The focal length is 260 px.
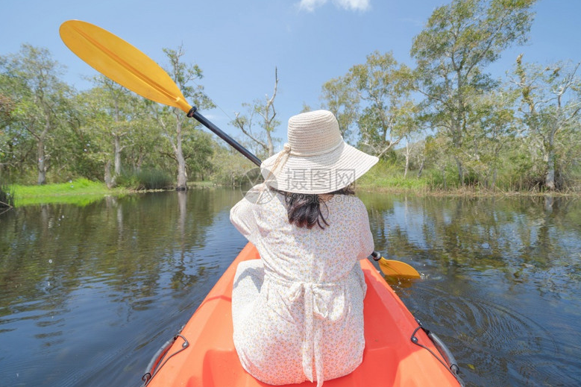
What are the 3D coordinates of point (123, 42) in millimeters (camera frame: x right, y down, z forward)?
(-1604, -1454, 2536)

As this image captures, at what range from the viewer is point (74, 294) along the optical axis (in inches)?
117

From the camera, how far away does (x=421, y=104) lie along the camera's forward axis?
14.0 meters

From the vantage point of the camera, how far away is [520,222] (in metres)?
6.17

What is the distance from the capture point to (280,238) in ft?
3.74

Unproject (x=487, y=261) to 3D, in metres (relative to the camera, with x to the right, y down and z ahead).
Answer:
(2.87, 0.98, 3.74)

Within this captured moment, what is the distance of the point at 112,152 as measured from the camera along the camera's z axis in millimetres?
19410

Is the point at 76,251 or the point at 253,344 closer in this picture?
the point at 253,344

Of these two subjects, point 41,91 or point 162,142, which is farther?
point 162,142

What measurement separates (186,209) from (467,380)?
9582 mm

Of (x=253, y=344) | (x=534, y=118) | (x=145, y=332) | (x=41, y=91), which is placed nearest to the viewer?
(x=253, y=344)

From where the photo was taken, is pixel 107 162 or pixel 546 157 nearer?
pixel 546 157

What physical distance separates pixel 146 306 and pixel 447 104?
15056 millimetres

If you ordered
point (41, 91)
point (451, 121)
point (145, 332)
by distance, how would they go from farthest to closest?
1. point (41, 91)
2. point (451, 121)
3. point (145, 332)

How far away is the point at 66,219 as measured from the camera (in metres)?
7.29

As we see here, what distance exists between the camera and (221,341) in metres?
1.38

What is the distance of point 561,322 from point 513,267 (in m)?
1.44

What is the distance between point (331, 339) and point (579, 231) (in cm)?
706

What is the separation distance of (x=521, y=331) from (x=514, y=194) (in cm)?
1238

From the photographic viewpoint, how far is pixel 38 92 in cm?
1590

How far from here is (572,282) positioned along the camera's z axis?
297 centimetres

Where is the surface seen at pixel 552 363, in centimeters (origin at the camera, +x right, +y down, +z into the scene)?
(180, 116, 177)

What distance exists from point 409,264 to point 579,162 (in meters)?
13.7
